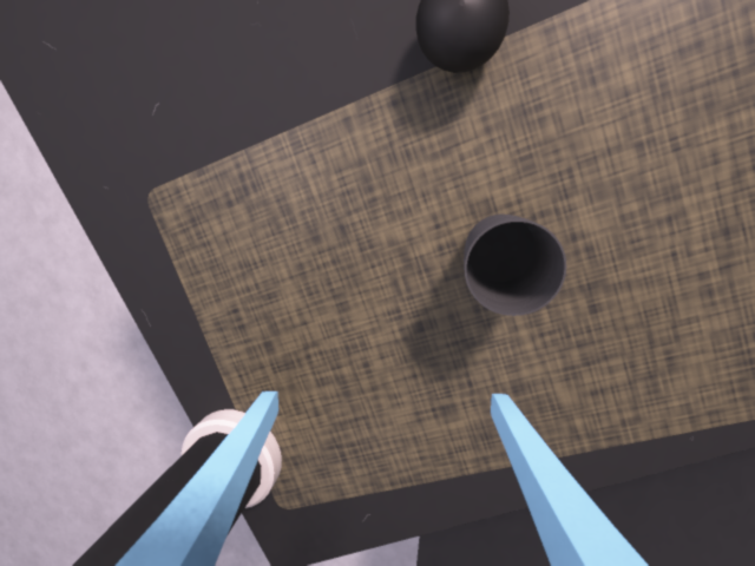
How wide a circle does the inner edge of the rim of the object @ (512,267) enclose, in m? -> Approximately 0.053 meters.
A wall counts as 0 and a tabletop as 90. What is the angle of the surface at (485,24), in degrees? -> Approximately 54°.
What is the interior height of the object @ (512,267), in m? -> Approximately 0.079 meters.
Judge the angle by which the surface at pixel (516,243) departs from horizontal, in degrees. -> Approximately 0°.
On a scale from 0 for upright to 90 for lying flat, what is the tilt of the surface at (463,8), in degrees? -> Approximately 84°.
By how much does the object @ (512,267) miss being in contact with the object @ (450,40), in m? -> Approximately 0.094 meters.
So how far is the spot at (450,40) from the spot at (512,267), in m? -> Approximately 0.157 meters.
